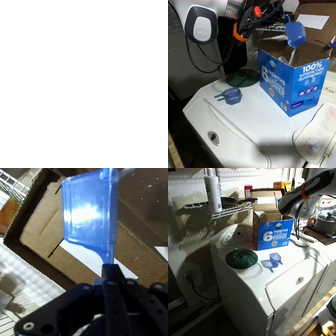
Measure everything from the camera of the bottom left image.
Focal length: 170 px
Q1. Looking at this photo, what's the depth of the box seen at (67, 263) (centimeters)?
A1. 33.7 cm.

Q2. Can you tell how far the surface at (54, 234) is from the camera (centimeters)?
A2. 31.3 cm.

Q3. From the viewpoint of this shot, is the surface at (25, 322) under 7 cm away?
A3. No.

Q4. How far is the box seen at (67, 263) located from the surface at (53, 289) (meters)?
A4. 0.413 m.

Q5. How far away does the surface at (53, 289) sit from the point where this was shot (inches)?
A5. 28.1 in.

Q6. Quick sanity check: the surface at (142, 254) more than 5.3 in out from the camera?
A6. Yes.

